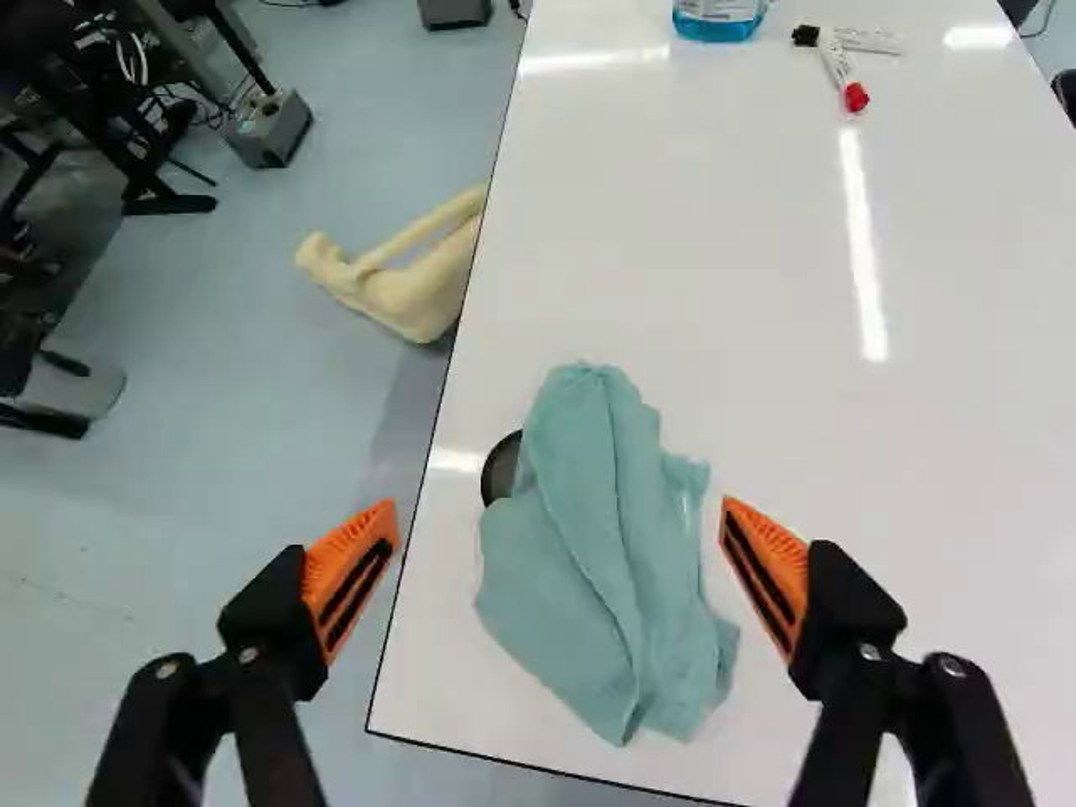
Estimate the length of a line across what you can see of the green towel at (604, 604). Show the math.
Physical size ~ 24.2 cm
Edges: (561, 367), (629, 739)
Size in the image = sqrt((629 - 561)**2 + (739 - 367)**2) = 378 px
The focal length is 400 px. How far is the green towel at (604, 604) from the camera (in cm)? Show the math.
Depth = focal length * physical size / size in the image = 400 * 24.2 / 378 = 25.6 cm
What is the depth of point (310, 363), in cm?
138.0
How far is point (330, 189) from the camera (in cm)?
171.0
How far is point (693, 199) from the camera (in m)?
0.40
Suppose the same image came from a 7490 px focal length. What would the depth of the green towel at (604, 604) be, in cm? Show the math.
Depth = focal length * physical size / size in the image = 7490 * 24.2 / 378 = 479.5 cm
